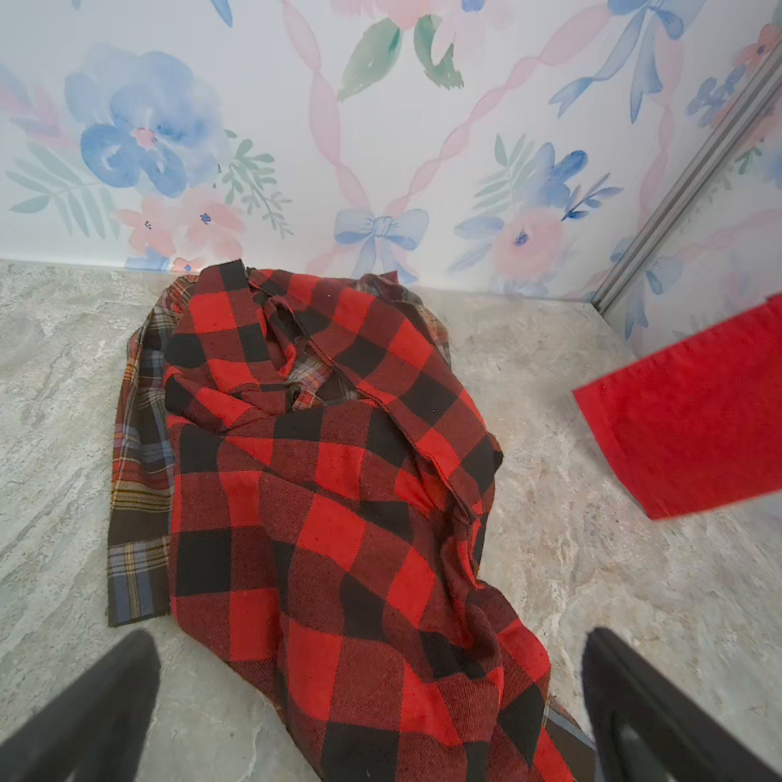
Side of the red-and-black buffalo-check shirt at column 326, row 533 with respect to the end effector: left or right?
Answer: left
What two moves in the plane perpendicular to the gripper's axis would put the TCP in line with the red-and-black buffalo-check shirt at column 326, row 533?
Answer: Move 3 cm left and 11 cm down.
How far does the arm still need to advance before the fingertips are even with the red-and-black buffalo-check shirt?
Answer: 15 cm or so.
